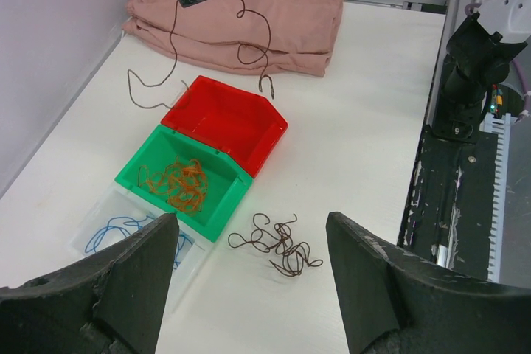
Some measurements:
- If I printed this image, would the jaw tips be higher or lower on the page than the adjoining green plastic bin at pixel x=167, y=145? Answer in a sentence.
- The jaw tips are lower in the image.
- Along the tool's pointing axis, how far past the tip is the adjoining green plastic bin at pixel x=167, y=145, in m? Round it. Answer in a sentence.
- Along the gripper's pointing direction, the adjoining green plastic bin at pixel x=167, y=145 lies ahead of the fingertips by 0.32 m.
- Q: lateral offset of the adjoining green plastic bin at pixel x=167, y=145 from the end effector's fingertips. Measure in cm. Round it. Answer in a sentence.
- With respect to the gripper tips, the lateral displacement of the adjoining green plastic bin at pixel x=167, y=145 is 15 cm left.
